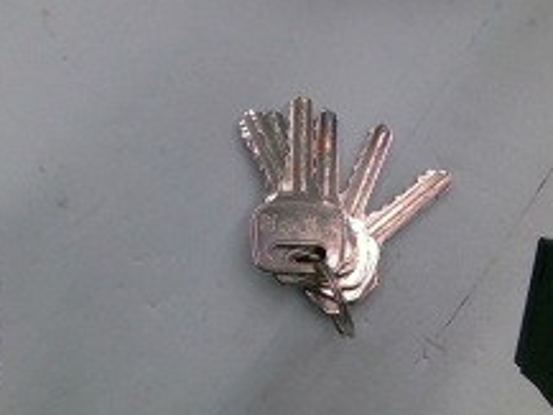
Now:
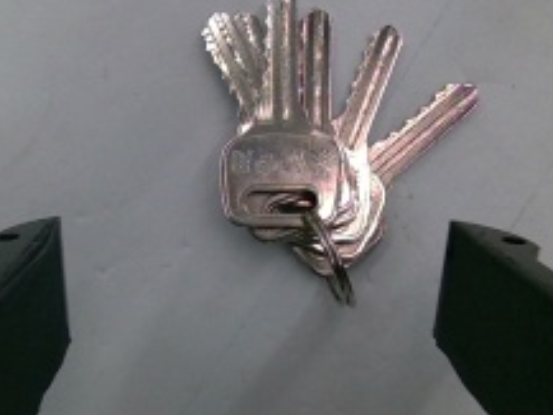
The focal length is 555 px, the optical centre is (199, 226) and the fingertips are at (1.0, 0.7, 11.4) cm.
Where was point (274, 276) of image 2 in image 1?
[290, 314]
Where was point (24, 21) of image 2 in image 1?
[100, 108]
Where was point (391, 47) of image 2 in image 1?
[383, 140]
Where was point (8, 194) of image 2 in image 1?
[79, 241]
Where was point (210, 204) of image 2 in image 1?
[242, 255]
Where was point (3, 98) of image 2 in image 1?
[80, 166]
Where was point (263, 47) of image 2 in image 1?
[286, 136]
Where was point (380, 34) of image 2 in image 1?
[376, 130]
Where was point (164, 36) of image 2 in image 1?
[209, 125]
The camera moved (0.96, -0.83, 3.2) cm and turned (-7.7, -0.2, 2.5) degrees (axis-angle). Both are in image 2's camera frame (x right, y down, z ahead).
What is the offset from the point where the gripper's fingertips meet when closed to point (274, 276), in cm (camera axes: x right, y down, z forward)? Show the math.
Match in image 1: (290, 314)
Lens distortion: small
Corrected for the turn = (290, 314) rotated by (7.7, 0.2, -2.5) degrees = (293, 235)
Disparity in y = 235 − 276 = -41 px
Pixels from centre = 235 − 226 = 9 px
Depth = (focal length × move down − pixels from centre × move ahead) / disparity = (555 × (-0.83) − 9 × 3.2) / (-41) = (-460.65 − 28.8) / (-41) = -489.45 / (-41) = 11.9 cm
Right of the camera = (x − centre x) × depth / focal length = (274 − 199) × 11.9 / 555 = 1.6 cm
Down from the camera = (y − centre y) × depth / focal length = (276 − 226) × 11.9 / 555 = 1.1 cm
Offset = (right, down, depth) − fingertips = (1.6, 1.1, 11.9) − (1.0, 0.7, 11.4) = (0.6, 0.4, 0.5) cm
If I closed now, would that point be between the fingertips? maybe
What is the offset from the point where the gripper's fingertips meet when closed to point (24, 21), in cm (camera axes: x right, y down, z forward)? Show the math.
Match in image 1: (100, 108)
Lens distortion: small
Corrected for the turn = (100, 108) rotated by (7.7, 0.2, -2.5) degrees = (91, 32)
Disparity in x = 91 − 24 = 67 px
Pixels from centre = 91 − 199 = -108 px
Depth = (focal length × move right − pixels from centre × move ahead) / disparity = (555 × 0.96 − (-108) × 3.2) / 67 = (532.8 − (-345.6)) / 67 = 878.4 / 67 = 13.1 cm
Right of the camera = (x − centre x) × depth / focal length = (24 − 199) × 13.1 / 555 = -4.1 cm
Down from the camera = (y − centre y) × depth / focal length = (21 − 226) × 13.1 / 555 = -4.8 cm
Offset = (right, down, depth) − fingertips = (-4.1, -4.8, 13.1) − (1.0, 0.7, 11.4) = (-5.1, -5.5, 1.7) cm
If I closed now, would that point be between the fingertips? no
